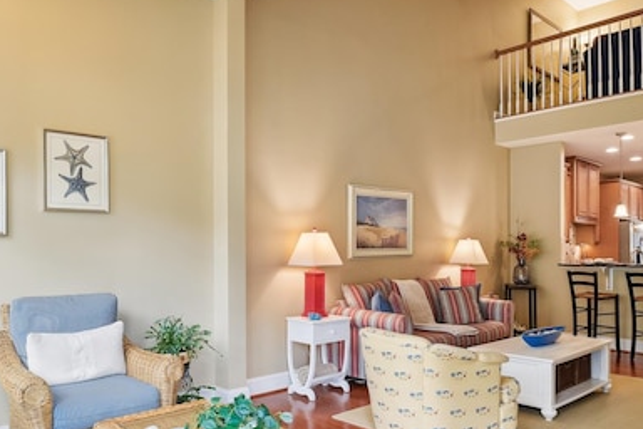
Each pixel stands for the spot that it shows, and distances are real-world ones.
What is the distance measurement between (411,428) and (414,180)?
145 inches

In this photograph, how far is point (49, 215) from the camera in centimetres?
355

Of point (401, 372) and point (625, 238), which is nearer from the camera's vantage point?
point (401, 372)

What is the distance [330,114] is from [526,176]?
3612 millimetres

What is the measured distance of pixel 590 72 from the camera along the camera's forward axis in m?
7.05

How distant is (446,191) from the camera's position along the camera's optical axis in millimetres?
6897

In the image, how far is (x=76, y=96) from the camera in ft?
12.2

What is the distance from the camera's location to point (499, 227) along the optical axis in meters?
7.81

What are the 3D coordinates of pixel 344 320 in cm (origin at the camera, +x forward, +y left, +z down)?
(479, -19, 94)

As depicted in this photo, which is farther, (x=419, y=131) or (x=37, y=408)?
(x=419, y=131)

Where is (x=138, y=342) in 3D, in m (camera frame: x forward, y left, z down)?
(3.97, 1.37, 0.96)

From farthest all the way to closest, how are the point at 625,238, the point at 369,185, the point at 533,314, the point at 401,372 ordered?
the point at 625,238 > the point at 533,314 > the point at 369,185 > the point at 401,372

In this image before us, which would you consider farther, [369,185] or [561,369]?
[369,185]

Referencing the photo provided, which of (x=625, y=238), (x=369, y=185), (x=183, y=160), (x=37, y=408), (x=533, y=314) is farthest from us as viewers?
(x=625, y=238)

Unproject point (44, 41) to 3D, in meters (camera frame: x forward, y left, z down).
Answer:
(3.60, 1.83, -1.14)

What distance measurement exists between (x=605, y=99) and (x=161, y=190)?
17.1 ft

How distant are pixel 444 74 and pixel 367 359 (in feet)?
14.8

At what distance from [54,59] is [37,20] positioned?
25 centimetres

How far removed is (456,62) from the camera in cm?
712

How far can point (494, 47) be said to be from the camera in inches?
309

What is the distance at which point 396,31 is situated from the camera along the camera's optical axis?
627 centimetres

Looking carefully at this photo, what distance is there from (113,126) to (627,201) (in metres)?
9.04

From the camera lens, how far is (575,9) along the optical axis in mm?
9915
